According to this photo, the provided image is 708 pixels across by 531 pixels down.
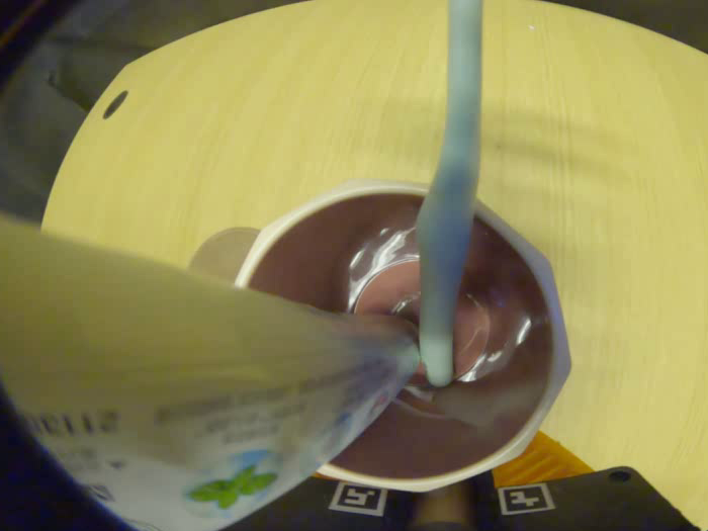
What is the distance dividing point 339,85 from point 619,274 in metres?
0.242

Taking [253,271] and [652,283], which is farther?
[652,283]

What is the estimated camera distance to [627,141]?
0.146 m

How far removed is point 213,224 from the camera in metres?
0.214

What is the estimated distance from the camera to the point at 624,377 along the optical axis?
5.08 inches

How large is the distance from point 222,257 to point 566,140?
0.241 m

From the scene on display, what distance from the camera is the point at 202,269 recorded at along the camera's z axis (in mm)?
209

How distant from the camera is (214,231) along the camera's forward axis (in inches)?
8.35

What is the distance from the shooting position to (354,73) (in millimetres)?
211

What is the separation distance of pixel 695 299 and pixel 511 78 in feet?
0.722

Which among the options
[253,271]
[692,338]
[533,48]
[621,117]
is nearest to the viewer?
[253,271]

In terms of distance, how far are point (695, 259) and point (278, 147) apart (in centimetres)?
29.9

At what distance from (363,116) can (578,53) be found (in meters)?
0.192

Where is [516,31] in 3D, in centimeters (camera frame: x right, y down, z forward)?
(11.7, -22.9, 18.2)

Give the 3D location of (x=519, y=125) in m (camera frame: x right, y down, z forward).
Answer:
(0.100, -0.103, 0.171)

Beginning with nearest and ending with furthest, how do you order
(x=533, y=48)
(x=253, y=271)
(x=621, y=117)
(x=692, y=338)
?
(x=253, y=271) < (x=692, y=338) < (x=621, y=117) < (x=533, y=48)

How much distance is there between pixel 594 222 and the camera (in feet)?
0.488

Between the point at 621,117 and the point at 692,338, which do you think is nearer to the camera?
the point at 692,338

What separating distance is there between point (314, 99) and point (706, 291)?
12.63 inches

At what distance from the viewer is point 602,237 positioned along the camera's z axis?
14.6 centimetres

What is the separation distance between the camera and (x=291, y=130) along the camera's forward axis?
212 mm

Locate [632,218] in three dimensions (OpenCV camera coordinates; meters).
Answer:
(0.164, -0.033, 0.141)
